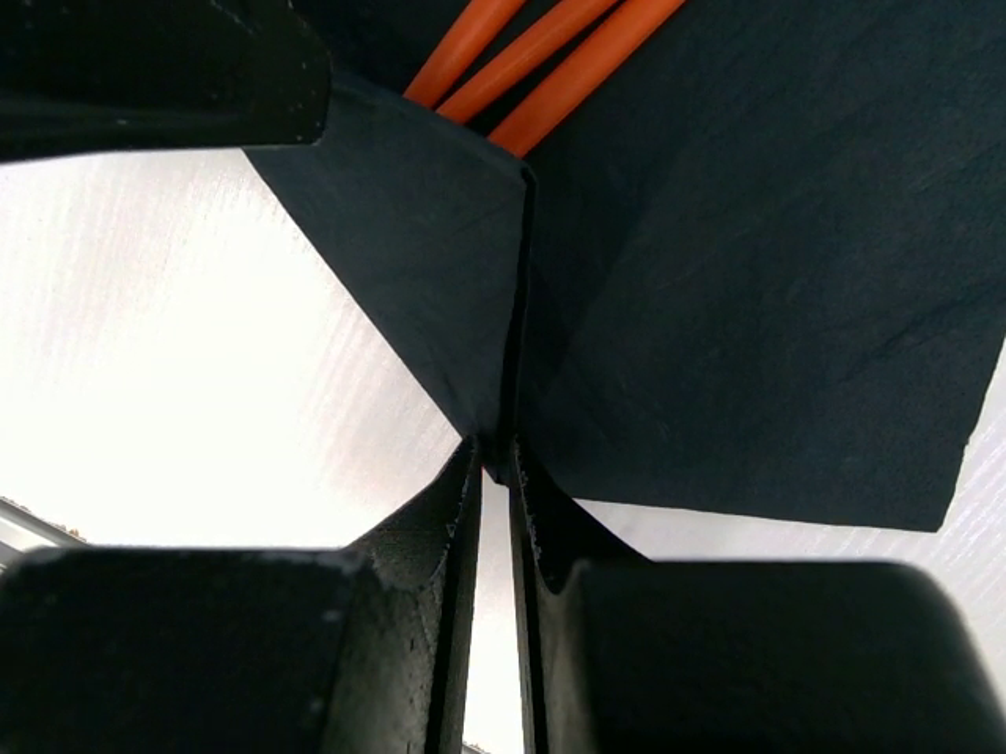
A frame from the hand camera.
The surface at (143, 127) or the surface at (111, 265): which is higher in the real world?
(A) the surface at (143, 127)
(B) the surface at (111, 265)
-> A
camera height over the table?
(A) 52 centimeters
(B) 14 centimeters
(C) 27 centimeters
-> B
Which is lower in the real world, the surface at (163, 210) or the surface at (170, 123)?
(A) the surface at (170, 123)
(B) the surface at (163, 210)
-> B
